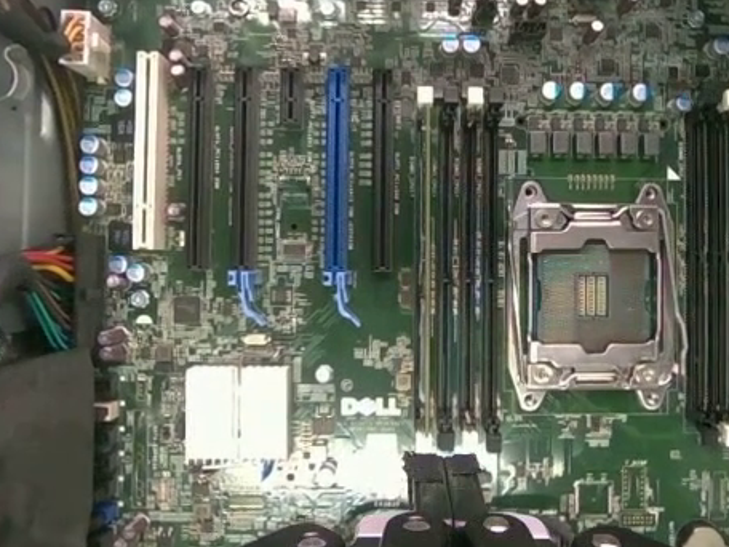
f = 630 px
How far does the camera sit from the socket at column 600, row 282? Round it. 28 cm
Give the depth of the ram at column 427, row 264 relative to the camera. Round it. 29 cm
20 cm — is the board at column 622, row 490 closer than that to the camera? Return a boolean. false
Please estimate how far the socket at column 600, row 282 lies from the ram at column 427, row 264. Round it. 8 cm
